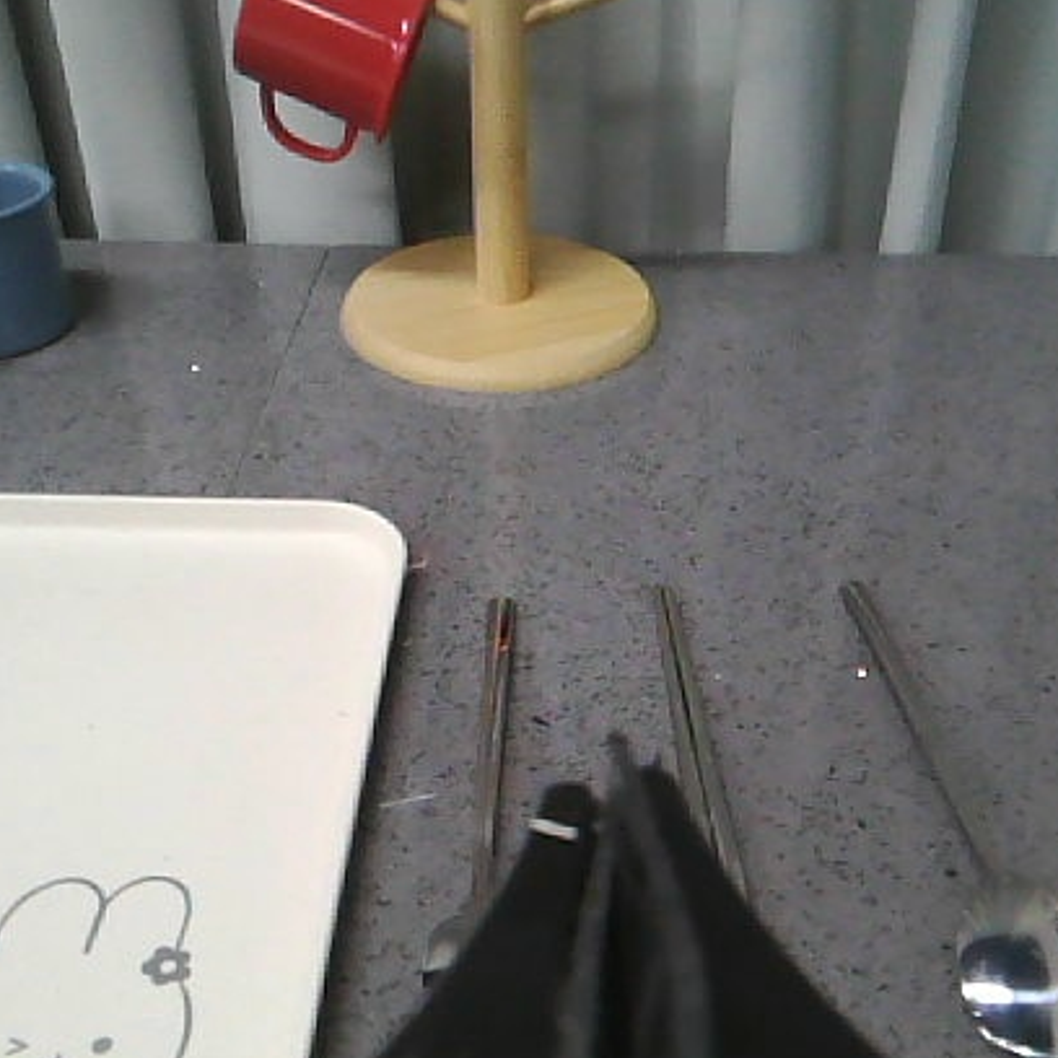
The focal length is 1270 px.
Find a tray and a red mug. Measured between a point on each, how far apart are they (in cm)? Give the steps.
Tray: pixel (71, 724), depth ~ 38.4 cm
Red mug: pixel (330, 24), depth ~ 51.7 cm
Gap across the image ~ 26.6 cm
Depth gap = 51.7 - 38.4 = 13.3 cm
Total distance = sqrt(gap across the image**2 + depth gap**2) = sqrt(26.6**2 + 13.3**2) = 29.7 cm
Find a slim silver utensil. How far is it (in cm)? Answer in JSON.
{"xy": [486, 797], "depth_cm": 36.4}
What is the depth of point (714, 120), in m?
0.67
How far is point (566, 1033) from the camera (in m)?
0.07
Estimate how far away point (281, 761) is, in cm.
37.4
